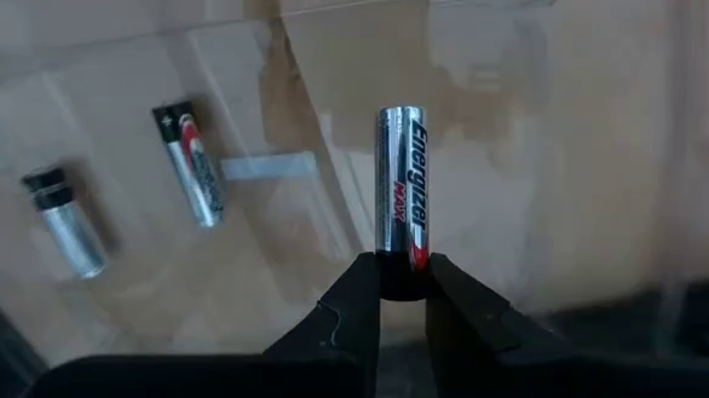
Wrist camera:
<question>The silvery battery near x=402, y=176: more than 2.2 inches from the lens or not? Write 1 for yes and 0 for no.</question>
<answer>1</answer>
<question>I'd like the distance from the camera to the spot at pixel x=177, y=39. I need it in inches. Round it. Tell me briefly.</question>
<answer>I'd estimate 6 inches.</answer>
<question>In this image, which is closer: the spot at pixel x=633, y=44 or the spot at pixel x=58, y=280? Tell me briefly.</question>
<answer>The spot at pixel x=633, y=44 is nearer the lens.</answer>
